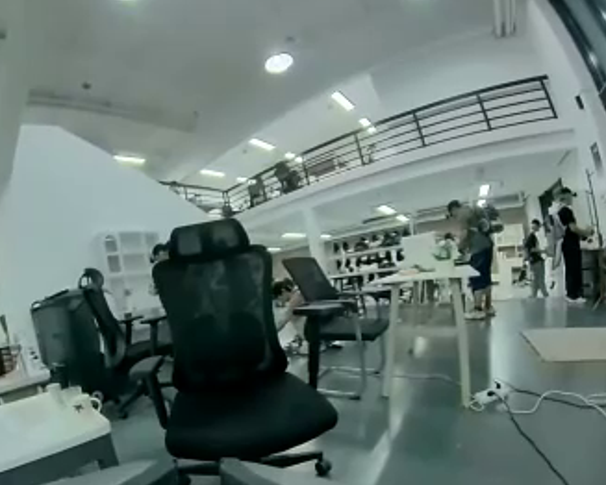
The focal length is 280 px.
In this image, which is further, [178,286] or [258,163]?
[258,163]

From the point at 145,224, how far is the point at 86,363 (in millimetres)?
2456

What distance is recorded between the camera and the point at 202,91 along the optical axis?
6099 mm

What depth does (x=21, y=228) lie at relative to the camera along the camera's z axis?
2026 millimetres

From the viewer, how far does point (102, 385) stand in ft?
5.37

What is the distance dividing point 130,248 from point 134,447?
2.91 metres

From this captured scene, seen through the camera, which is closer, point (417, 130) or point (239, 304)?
point (239, 304)

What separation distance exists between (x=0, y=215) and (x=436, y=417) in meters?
3.89

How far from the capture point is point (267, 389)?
91.8 centimetres

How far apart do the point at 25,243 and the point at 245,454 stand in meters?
3.12

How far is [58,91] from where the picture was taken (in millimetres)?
4354

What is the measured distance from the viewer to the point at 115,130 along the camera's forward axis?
5.99 m

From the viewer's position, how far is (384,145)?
618.7 cm

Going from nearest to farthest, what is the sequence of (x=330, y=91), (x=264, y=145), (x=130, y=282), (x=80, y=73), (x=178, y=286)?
(x=178, y=286)
(x=130, y=282)
(x=80, y=73)
(x=330, y=91)
(x=264, y=145)

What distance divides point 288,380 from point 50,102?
23.290ft

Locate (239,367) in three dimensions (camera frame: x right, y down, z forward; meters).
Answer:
(-0.237, 0.504, 1.049)

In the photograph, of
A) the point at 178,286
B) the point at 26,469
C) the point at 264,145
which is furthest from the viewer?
the point at 264,145

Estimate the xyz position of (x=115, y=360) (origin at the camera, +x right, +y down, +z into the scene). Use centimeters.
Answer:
(-123.9, 76.2, 148.2)

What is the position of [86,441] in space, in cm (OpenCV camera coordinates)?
(-60.8, 57.1, 50.9)

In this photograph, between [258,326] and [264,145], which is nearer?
[258,326]

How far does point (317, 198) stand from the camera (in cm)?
640.9

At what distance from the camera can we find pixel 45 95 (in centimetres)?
424.8

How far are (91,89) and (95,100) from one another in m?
0.36
